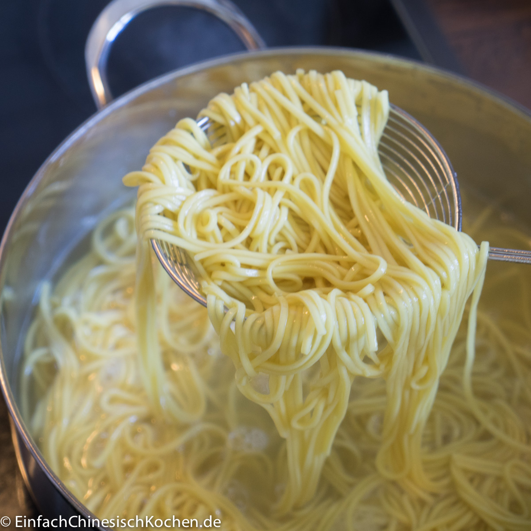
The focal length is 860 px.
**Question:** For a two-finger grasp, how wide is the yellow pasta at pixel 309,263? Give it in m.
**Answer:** 0.135 m.

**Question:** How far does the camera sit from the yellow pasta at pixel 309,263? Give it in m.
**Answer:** 0.364 m.

